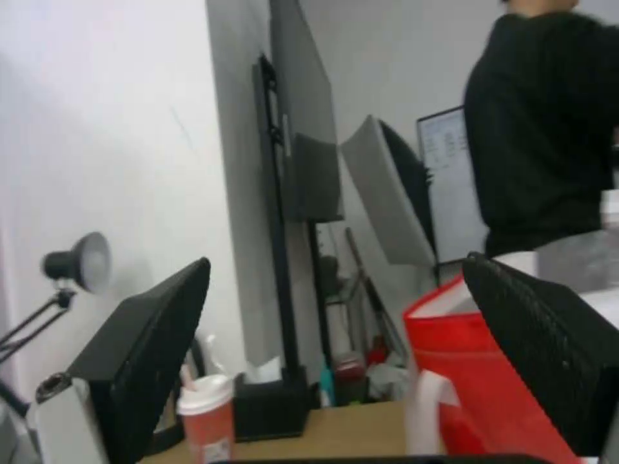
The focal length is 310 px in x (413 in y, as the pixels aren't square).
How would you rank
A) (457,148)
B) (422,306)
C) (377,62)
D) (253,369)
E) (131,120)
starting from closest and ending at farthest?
(422,306)
(253,369)
(131,120)
(457,148)
(377,62)

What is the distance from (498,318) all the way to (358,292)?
9.128 feet

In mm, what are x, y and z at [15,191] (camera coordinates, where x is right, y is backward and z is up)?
(-1020, -1064, 114)

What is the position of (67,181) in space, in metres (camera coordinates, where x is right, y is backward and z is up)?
(-0.806, -1.021, 0.135)

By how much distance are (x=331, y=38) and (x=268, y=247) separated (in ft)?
7.772

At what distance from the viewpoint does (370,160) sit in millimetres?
1743

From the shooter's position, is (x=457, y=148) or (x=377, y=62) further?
(x=377, y=62)

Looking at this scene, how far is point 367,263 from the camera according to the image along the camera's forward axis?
304.2 centimetres

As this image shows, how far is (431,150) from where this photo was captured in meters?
2.412

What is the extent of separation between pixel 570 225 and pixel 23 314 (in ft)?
5.505

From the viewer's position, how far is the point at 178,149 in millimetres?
932

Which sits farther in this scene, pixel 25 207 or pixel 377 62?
pixel 377 62

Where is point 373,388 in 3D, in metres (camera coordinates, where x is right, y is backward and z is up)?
(0.424, -2.093, -0.773)

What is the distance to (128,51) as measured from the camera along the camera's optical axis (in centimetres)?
97.0

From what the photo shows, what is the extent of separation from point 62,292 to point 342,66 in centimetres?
268.4

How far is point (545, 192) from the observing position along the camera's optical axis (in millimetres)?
792

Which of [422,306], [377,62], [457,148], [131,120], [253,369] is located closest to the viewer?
[422,306]

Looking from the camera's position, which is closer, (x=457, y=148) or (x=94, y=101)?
(x=94, y=101)

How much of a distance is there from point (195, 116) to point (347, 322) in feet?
4.374

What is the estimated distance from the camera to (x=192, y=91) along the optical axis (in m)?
0.922

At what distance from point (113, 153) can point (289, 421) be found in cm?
82.1

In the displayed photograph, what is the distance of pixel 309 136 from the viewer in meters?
1.076

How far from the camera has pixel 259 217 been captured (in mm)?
1079
